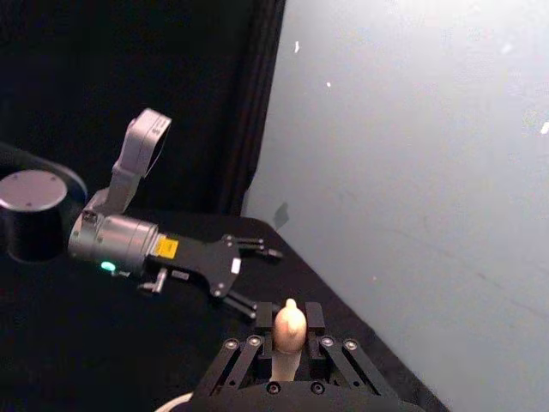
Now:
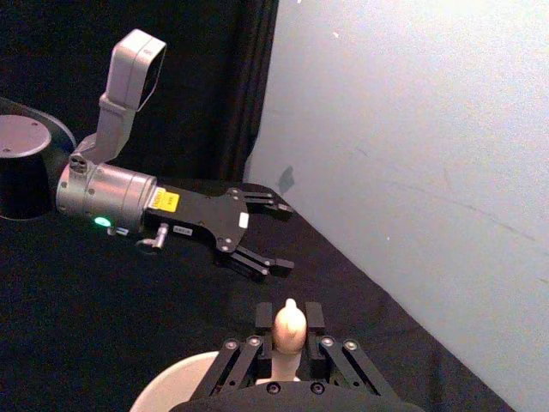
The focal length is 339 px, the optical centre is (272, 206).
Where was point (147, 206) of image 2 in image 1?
[148, 253]
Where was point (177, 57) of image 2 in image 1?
[181, 99]
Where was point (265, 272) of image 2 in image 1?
[253, 316]
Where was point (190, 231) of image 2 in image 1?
[186, 275]
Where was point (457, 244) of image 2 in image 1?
[436, 287]
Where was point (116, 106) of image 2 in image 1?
[126, 173]
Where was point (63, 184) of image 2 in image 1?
[76, 233]
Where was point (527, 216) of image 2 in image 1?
[495, 265]
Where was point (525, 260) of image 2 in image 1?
[495, 306]
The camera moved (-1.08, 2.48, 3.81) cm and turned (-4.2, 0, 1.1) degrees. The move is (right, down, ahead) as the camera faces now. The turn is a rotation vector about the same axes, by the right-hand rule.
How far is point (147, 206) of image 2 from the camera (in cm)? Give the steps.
Match in image 1: (148, 253)
Lens distortion: small
With the camera's turn undone = (148, 253) rotated by (4.2, 0, -1.1) degrees = (150, 230)
Disparity in y = 230 - 206 = 24 px
Pixels from centre = 230 - 206 = 24 px
Depth = (focal length × move down - pixels from centre × move ahead) / disparity = (339 × 2.48 - 24 × 3.81) / 24 = (840.72 - 91.44) / 24 = 749.28 / 24 = 31.2 cm
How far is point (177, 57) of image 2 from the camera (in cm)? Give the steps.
Match in image 1: (181, 99)
Lens distortion: small
With the camera's turn undone = (181, 99) rotated by (4.2, 0, -1.1) degrees = (176, 73)
Disparity in y = 73 - 57 = 16 px
Pixels from centre = 73 - 206 = -133 px
Depth = (focal length × move down - pixels from centre × move ahead) / disparity = (339 × 2.48 - (-133) × 3.81) / 16 = (840.72 - (-506.73)) / 16 = 1347.45 / 16 = 84.2 cm
